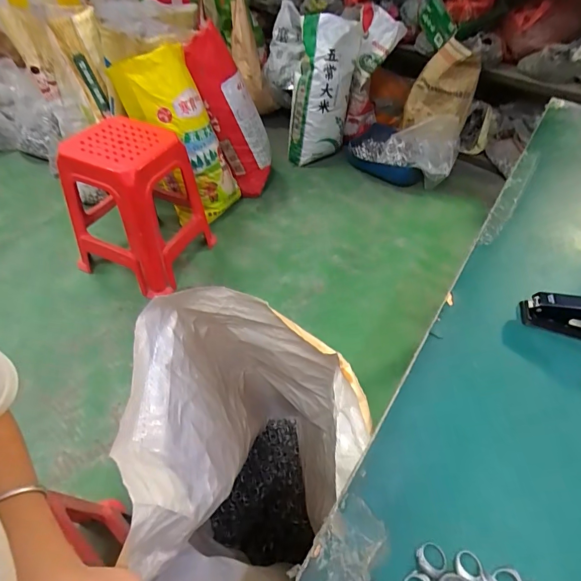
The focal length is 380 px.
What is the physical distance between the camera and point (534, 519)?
0.338 metres

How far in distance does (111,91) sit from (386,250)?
4.373ft

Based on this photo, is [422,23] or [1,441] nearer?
[1,441]

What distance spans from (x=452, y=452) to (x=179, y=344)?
1.178 feet

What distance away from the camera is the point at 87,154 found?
1204mm

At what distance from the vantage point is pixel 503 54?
1890 millimetres

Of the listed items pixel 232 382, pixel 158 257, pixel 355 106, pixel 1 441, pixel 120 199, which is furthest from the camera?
pixel 355 106

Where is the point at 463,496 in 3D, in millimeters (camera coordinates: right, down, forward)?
(159, 189, 348)

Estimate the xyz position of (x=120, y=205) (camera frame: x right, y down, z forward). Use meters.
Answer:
(-0.552, -0.277, 1.230)

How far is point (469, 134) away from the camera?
7.112 ft

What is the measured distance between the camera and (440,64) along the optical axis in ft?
5.837

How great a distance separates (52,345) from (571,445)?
4.878 ft

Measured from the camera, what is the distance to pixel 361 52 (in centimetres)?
185.5

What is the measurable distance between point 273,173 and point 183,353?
1650mm

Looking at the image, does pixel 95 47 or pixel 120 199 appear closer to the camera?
pixel 120 199

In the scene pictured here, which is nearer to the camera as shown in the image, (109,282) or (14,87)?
(109,282)

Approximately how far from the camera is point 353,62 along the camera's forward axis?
6.285ft

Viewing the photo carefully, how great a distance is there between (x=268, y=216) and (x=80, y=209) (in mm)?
785

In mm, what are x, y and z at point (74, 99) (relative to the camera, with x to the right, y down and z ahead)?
(-1087, -961, 1905)

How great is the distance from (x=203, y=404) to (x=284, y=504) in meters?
0.540

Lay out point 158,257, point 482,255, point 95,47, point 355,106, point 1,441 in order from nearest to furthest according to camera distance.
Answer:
point 1,441, point 482,255, point 158,257, point 95,47, point 355,106

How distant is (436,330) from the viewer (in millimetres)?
474

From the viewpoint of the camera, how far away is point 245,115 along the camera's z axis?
174.6 cm
